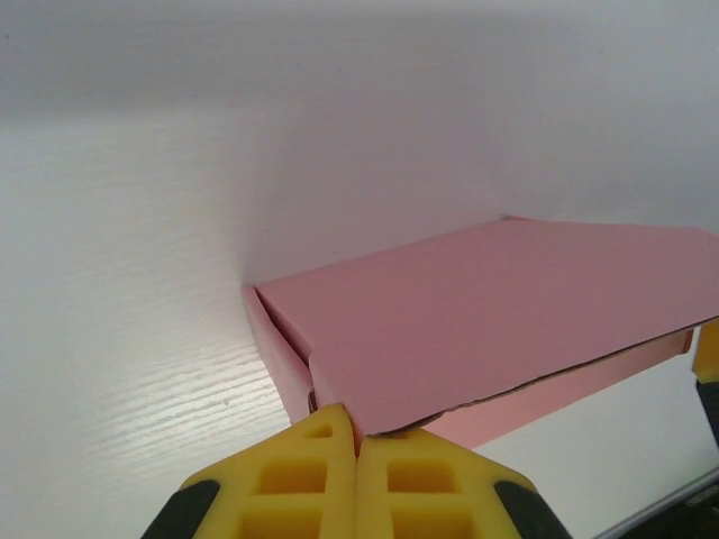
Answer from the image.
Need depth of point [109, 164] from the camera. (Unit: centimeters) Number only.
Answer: 17
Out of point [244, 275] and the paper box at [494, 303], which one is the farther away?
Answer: point [244, 275]
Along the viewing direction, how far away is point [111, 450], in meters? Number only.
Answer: 0.20
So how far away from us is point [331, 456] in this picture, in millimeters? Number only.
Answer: 71
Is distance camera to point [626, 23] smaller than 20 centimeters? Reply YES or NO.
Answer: NO
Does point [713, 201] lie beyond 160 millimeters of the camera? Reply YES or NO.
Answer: YES
